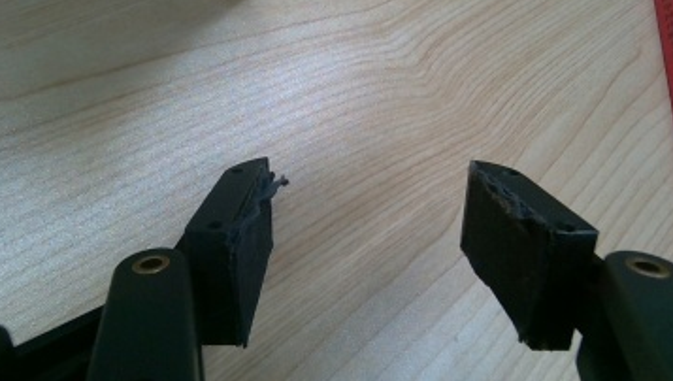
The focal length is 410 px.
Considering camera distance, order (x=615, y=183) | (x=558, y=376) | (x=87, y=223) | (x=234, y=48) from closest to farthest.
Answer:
1. (x=87, y=223)
2. (x=234, y=48)
3. (x=558, y=376)
4. (x=615, y=183)

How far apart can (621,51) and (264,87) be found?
7.38 inches

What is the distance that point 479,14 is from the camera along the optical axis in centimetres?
16.5

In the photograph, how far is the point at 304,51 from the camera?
0.13 meters

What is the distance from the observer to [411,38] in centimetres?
14.6

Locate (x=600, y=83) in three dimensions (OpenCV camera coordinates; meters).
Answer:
(0.122, -0.049, 0.190)

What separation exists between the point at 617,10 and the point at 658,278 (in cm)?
20.5

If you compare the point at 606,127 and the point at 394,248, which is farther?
the point at 606,127

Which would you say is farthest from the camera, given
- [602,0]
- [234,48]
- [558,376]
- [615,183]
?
[602,0]

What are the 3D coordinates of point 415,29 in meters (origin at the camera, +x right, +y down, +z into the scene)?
(0.029, -0.058, 0.148)

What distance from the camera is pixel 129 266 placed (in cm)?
6.6

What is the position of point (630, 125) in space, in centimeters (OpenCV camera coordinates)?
(13.7, -3.0, 19.2)

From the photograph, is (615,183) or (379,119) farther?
(615,183)

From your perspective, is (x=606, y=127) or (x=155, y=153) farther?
(x=606, y=127)

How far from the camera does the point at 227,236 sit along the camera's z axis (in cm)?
6.7

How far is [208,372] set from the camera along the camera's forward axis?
95mm

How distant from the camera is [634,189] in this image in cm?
18.2

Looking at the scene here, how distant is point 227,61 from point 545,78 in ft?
0.44

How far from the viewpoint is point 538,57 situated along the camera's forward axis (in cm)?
17.5

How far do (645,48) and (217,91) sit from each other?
0.23 meters

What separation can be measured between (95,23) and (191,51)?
2.4cm

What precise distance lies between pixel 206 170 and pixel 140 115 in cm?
2.1

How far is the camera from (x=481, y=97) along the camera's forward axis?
0.15m
